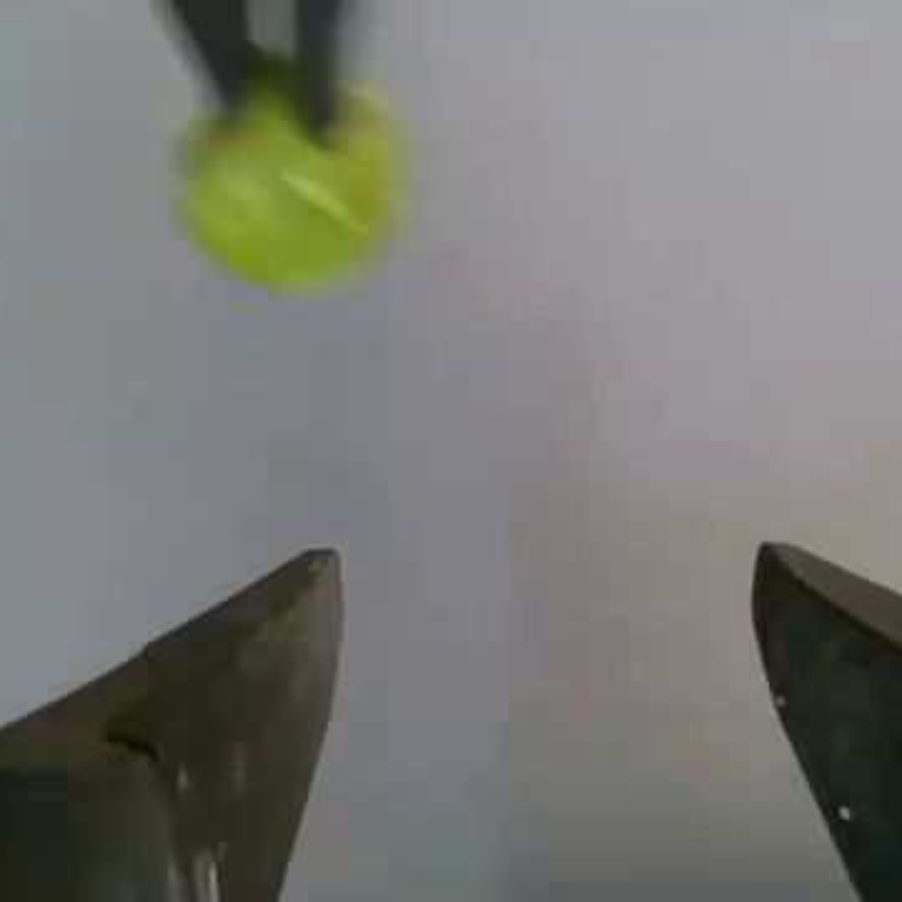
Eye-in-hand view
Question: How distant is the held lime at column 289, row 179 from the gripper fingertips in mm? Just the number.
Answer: 107

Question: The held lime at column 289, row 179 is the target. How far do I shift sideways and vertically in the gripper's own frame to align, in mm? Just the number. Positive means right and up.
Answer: (-48, 49)

